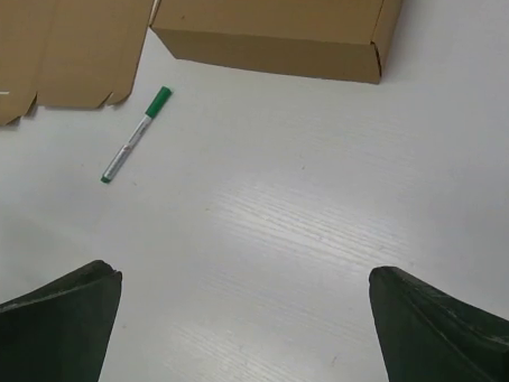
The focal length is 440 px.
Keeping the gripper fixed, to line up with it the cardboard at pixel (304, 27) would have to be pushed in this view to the left.
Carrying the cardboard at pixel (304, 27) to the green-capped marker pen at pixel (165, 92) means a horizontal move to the left in the frame.
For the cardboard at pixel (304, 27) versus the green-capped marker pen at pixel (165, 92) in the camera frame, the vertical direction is up.
